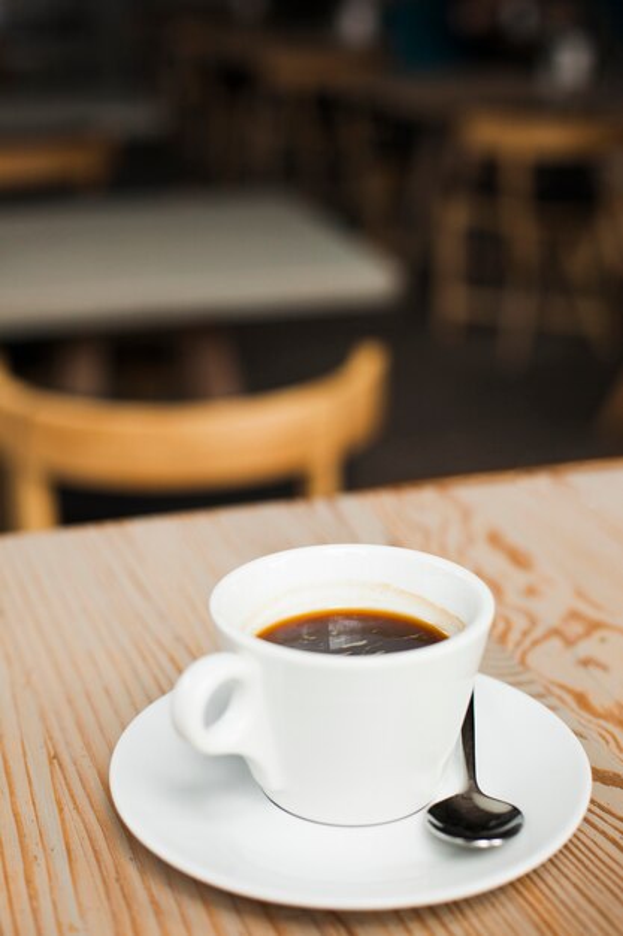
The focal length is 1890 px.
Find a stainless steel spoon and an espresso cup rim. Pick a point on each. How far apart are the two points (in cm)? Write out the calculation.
Stainless steel spoon: pixel (474, 806), depth ≈ 56.9 cm
Espresso cup rim: pixel (374, 660), depth ≈ 54.9 cm
Gap in the image plane ≈ 5.6 cm
Depth gap = 56.9 - 54.9 = 2.0 cm
Straight-line distance = √(gap in the image plane² + depth gap²) = √(5.6² + 2.0²) = 5.9 cm
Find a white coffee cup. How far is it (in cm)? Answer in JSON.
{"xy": [336, 697], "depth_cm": 55.3}
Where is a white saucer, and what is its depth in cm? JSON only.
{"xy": [348, 860], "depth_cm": 55.2}
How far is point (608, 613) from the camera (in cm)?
74.6
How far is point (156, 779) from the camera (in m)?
0.59
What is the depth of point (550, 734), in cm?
61.1
